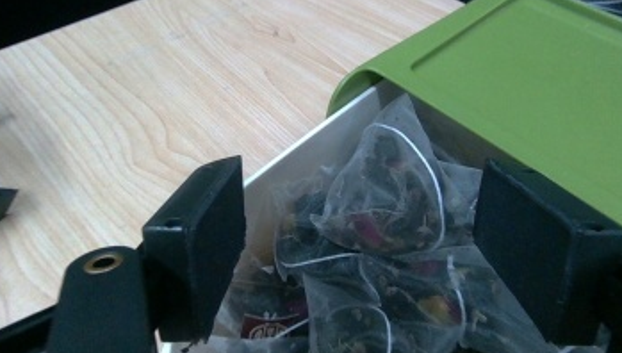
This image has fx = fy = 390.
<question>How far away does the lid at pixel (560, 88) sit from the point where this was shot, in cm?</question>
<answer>14.6 cm</answer>
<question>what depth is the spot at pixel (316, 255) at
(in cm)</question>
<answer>13.4 cm</answer>
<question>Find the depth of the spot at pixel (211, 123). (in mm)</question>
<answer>299 mm</answer>
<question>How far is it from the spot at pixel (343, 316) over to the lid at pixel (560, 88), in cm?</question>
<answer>12.0 cm</answer>
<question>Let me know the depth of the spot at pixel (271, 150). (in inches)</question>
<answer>11.2 in</answer>
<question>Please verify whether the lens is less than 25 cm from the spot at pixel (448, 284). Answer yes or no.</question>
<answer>yes</answer>
